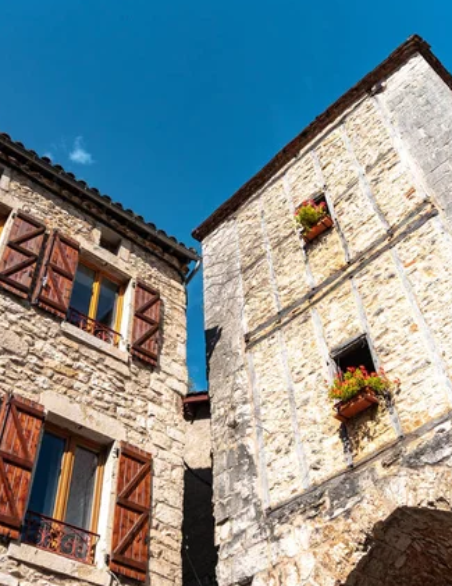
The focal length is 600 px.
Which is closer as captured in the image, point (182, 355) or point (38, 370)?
point (38, 370)

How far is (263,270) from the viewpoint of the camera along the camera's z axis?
8.70 meters

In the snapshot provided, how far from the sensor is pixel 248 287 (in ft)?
28.8

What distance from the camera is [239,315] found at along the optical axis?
28.0ft

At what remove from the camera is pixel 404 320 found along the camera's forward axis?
6.24 m

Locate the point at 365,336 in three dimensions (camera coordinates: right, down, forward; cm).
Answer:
(148, 46, 650)

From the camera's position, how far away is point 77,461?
5.86 meters

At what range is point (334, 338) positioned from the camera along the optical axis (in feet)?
22.5

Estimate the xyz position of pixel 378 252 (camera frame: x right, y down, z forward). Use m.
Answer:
(1.74, -0.45, 7.01)

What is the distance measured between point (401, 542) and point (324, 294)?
2963 millimetres

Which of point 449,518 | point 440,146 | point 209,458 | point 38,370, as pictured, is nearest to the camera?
point 449,518

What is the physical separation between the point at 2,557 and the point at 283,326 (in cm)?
424

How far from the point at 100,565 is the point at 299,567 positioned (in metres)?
1.86

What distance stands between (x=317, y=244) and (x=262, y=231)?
1.51 meters

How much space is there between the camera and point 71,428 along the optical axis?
593cm

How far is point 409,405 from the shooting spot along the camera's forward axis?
571 cm

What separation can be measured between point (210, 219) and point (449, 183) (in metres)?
4.81

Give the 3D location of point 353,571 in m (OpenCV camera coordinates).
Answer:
(1.13, 2.46, 5.29)

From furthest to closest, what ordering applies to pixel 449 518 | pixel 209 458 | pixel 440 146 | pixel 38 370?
1. pixel 209 458
2. pixel 440 146
3. pixel 38 370
4. pixel 449 518

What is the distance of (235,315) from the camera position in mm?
8618

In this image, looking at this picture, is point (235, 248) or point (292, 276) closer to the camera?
point (292, 276)

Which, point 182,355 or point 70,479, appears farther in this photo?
point 182,355

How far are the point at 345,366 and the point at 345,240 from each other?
67.8 inches
